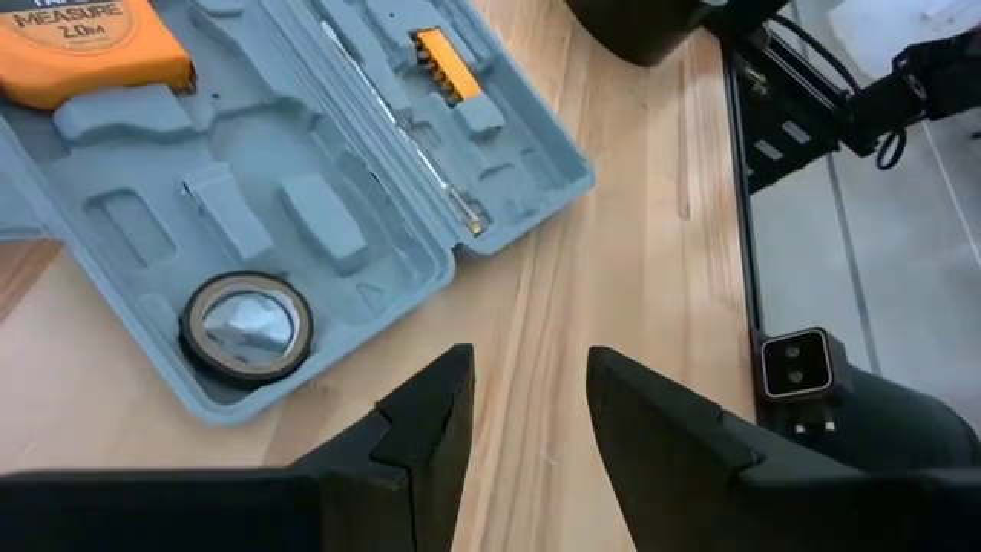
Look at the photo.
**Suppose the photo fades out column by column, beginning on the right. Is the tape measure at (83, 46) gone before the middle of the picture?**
no

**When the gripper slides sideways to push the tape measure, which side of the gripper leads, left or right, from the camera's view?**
left

